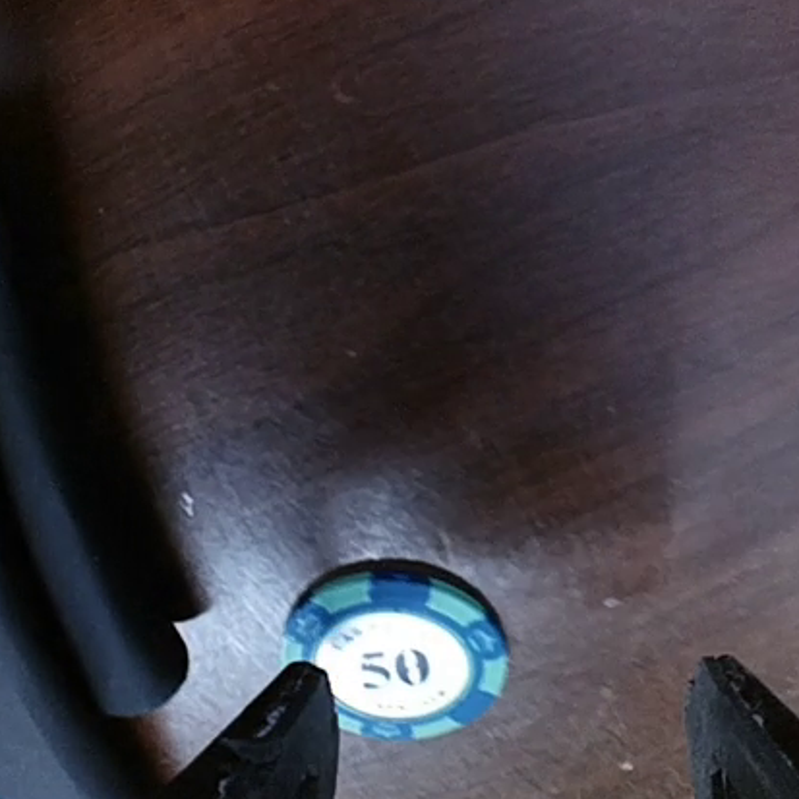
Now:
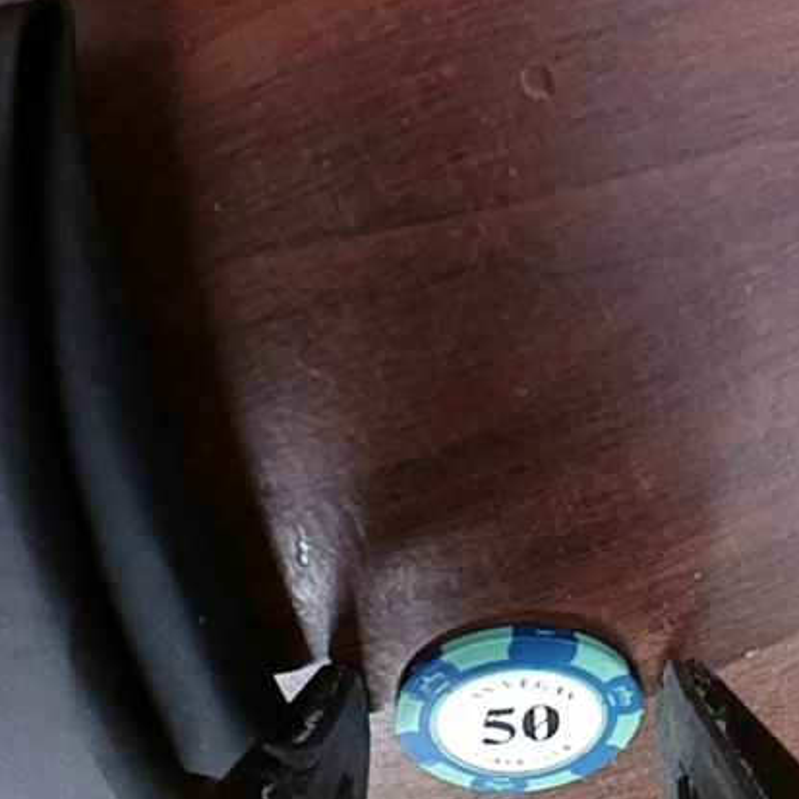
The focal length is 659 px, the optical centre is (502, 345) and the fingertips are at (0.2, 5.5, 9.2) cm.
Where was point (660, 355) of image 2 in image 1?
[469, 317]
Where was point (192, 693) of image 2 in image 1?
[102, 634]
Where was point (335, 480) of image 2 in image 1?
[207, 438]
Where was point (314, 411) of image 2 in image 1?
[185, 377]
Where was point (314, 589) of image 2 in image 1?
[199, 538]
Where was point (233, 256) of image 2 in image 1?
[115, 250]
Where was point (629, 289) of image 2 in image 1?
[436, 258]
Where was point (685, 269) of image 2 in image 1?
[486, 240]
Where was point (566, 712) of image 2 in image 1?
[434, 656]
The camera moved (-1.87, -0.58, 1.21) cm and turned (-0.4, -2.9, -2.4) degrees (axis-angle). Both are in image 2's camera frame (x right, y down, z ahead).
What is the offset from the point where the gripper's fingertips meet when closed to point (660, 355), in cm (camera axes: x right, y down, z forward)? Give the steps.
Same point in image 1: (469, 317)
Lens distortion: small
Corrected for the turn = (469, 317) rotated by (0.4, 2.9, 2.4) degrees = (504, 312)
Parallax in x = 504 - 660 = -156 px
Pixels from centre = 504 - 502 = 2 px
Depth = (focal length × move right - pixels from centre × move ahead) / parallax = (659 × (-1.87) - 2 × 1.21) / (-156) = (-1232.33 - 2.42) / (-156) = -1234.75 / (-156) = 7.9 cm
Right of the camera = (x - centre x) × depth / focal length = (660 - 502) × 7.9 / 659 = 1.9 cm
Down from the camera = (y - centre y) × depth / focal length = (355 - 345) × 7.9 / 659 = 0.1 cm
Offset = (right, down, depth) - fingertips = (1.9, 0.1, 7.9) - (0.2, 5.5, 9.2) = (1.7, -5.4, -1.3) cm
Would the fingertips close on that exact spot? no
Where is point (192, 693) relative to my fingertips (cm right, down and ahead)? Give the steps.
Same point in image 1: (102, 634)
Lens distortion: large, but it mostly cancels out here
Corrected for the turn = (102, 634) rotated by (0.4, 2.9, 2.4) degrees = (136, 605)
Parallax in y = 605 - 693 = -88 px
Pixels from centre = 605 - 345 = 260 px
Depth = (focal length × move down - pixels from centre × move ahead) / parallax = (659 × (-0.58) - 260 × 1.21) / (-88) = (-382.22 - 314.6) / (-88) = -696.82 / (-88) = 7.9 cm
Right of the camera ≈ -4.5 cm
Down from the camera ≈ 5.1 cm
Offset = (right, down, depth) - fingertips = (-4.5, 5.1, 7.9) - (0.2, 5.5, 9.2) = (-4.7, -0.4, -1.3) cm
Would the fingertips close on that exact spot? maybe
